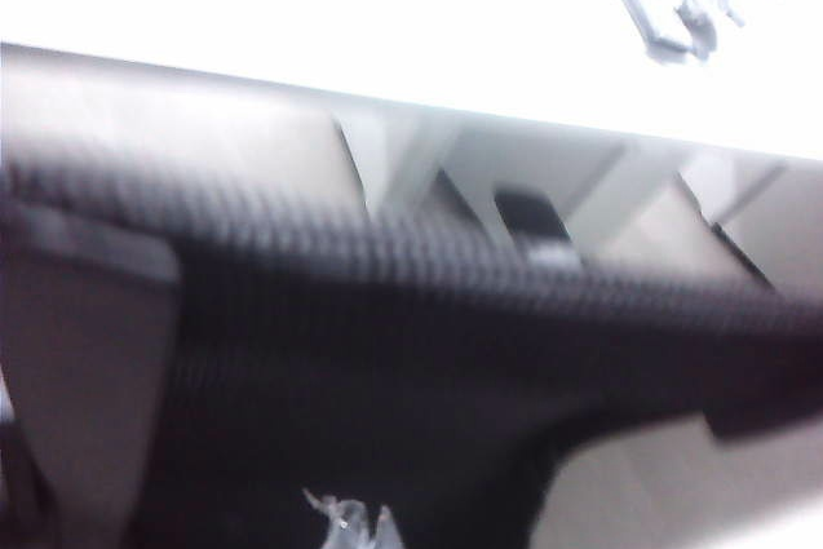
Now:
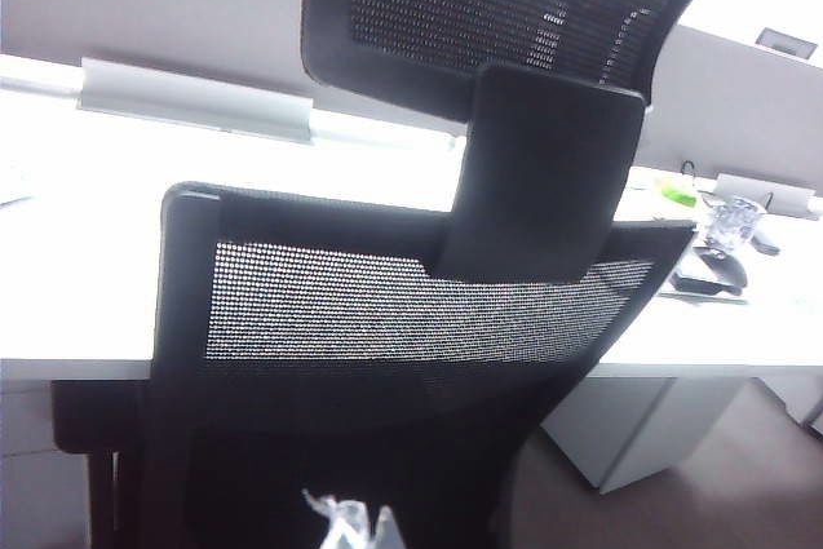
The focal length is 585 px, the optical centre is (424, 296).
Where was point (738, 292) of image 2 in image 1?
[704, 57]
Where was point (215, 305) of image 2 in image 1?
out of view
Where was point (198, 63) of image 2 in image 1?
out of view
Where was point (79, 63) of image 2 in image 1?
out of view
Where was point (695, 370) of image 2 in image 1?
[653, 133]
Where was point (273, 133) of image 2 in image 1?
out of view
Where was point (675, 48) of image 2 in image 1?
out of view
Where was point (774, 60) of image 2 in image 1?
out of view
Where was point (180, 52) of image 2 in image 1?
out of view
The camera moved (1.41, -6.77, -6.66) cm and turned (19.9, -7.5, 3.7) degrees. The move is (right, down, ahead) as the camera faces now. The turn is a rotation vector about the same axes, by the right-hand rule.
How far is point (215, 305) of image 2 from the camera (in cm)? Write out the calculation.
Same point in image 1: out of view, so can't triangulate
Estimated depth ≈ 39.6 cm
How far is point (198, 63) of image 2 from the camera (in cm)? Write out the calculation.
Same point in image 1: out of view, so can't triangulate
Estimated depth ≈ 102.1 cm
